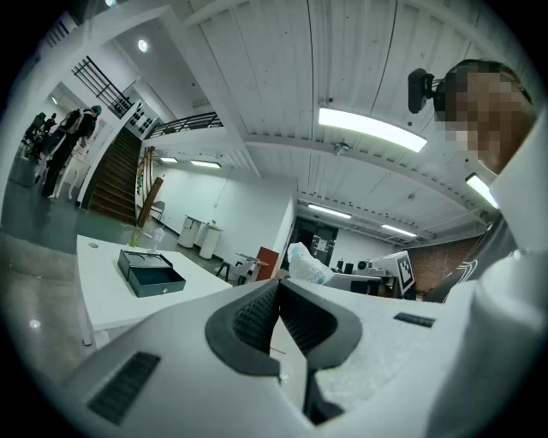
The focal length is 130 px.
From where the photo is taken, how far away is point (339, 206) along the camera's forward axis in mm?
3529

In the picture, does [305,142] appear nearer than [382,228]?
Yes

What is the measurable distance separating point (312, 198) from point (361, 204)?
1384mm

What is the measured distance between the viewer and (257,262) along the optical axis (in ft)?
7.642

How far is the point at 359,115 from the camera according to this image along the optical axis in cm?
91.9

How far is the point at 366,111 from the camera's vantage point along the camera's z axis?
3.542 feet

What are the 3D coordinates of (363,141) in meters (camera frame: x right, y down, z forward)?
(1.283, -1.110, 1.511)

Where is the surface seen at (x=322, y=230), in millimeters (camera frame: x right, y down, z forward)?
(1882, 528, 4995)

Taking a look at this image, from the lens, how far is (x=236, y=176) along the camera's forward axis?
3495mm

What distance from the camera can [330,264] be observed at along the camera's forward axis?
453.3 centimetres

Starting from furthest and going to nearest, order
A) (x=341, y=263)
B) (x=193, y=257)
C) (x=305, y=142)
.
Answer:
1. (x=341, y=263)
2. (x=193, y=257)
3. (x=305, y=142)

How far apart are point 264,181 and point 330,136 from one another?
201.4cm

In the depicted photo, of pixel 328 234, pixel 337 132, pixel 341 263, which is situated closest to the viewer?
pixel 337 132

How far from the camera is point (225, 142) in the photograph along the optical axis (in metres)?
2.316

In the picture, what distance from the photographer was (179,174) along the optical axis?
386.7 cm

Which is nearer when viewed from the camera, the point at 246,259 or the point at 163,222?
the point at 246,259

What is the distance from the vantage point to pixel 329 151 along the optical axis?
1.793 m

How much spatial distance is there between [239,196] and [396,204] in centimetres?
396.8

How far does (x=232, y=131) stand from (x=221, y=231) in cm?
208.6

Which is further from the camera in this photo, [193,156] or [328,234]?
[328,234]

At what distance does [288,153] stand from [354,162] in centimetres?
124.1

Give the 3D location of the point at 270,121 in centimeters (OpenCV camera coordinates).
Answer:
(-8.5, -154.9, 181.1)

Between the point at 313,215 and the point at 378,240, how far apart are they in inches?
116.56
